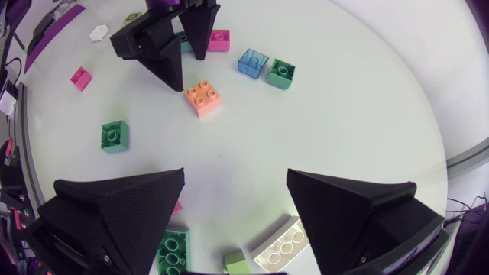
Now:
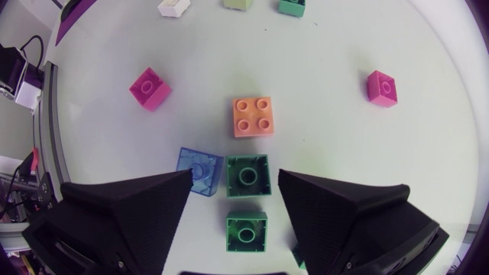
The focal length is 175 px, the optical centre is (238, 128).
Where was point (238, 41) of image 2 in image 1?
hidden
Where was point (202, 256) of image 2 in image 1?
[93, 171]
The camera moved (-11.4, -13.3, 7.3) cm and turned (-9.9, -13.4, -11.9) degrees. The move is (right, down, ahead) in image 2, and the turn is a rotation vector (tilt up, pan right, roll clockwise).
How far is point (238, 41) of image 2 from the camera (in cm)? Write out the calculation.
In image 1: hidden, so can't triangulate
Depth ≈ 17.3 cm
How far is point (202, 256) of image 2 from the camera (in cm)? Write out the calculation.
In image 1: (93, 171)
Lens distortion: too large to triangulate
Depth ≈ 13.1 cm
